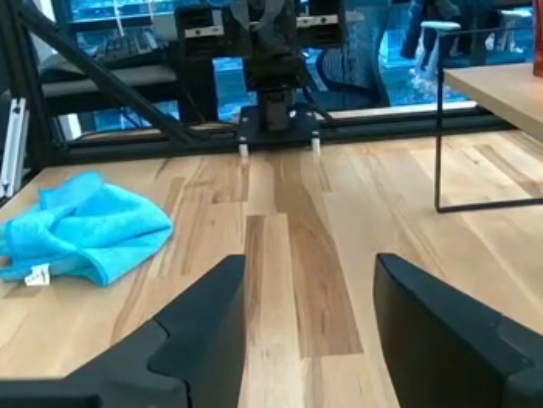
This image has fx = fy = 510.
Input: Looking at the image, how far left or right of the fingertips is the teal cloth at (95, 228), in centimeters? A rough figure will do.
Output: 18 to the left
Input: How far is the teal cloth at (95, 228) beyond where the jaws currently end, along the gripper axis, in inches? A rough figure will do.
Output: 14
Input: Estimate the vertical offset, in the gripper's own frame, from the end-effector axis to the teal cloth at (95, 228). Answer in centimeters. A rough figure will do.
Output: 15 down
